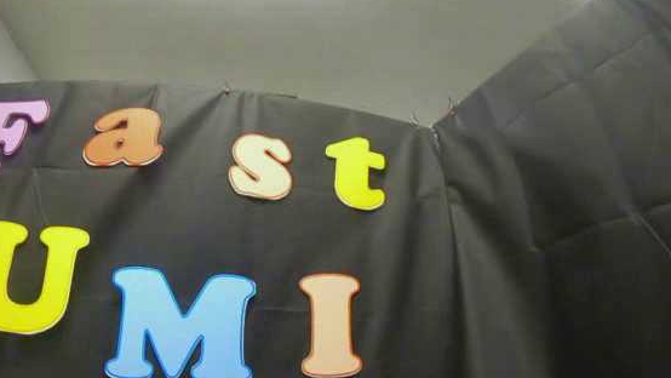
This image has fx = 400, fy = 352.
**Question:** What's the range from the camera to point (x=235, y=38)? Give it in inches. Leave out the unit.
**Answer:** 104.2

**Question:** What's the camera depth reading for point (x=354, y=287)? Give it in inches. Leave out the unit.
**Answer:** 42.1

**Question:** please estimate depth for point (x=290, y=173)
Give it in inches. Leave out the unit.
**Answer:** 48.0

